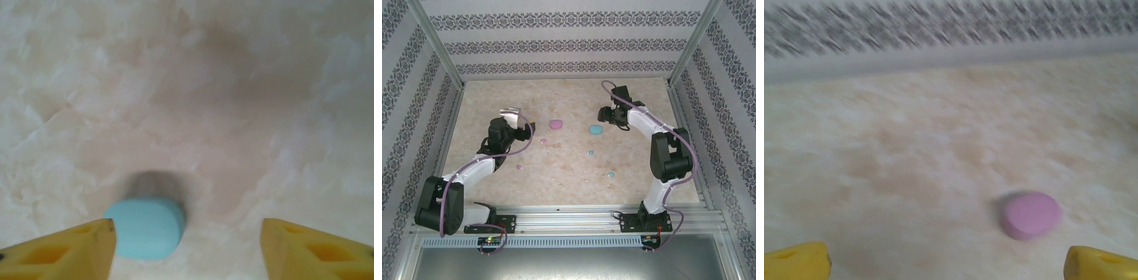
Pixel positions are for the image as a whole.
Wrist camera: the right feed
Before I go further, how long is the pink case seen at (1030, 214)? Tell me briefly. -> Maybe 6.1 centimetres.
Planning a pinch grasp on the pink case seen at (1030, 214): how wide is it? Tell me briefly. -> Somewhere near 4.3 centimetres.
